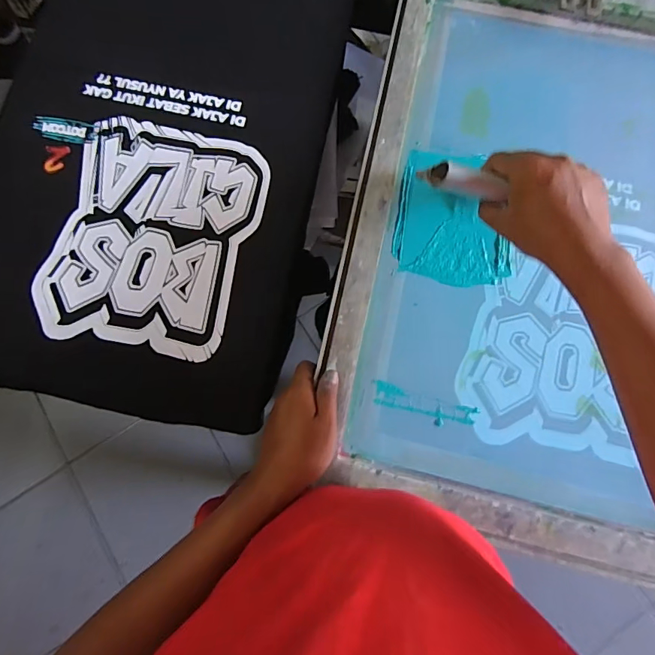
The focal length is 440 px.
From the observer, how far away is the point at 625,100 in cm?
53.9

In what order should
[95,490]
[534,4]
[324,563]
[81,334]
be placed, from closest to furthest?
[324,563], [81,334], [534,4], [95,490]

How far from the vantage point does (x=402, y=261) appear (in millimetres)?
512

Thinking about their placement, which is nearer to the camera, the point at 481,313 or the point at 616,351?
the point at 616,351

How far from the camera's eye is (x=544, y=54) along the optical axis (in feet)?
1.770

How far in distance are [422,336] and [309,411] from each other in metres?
0.157

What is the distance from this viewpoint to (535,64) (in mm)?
536

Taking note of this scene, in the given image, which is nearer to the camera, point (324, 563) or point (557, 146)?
point (324, 563)

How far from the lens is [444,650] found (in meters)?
0.279

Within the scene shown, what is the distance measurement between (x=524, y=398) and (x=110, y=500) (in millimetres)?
1210

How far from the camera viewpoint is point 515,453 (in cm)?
50.8

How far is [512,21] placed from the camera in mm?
548

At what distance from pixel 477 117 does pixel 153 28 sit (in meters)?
0.439

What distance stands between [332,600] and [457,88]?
543mm

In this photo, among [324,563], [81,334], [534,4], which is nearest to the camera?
[324,563]

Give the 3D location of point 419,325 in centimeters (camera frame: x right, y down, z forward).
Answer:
(9.9, -0.7, 50.8)

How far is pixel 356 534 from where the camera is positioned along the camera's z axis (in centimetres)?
35.9

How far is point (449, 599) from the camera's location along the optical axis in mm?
312

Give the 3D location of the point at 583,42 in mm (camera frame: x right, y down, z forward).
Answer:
(329, -371, 547)

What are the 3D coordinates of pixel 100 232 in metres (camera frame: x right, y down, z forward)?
(-0.266, -0.112, 0.483)

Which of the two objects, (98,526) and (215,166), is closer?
(215,166)

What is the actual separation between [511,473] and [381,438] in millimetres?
139

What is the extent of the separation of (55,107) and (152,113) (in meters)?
0.119
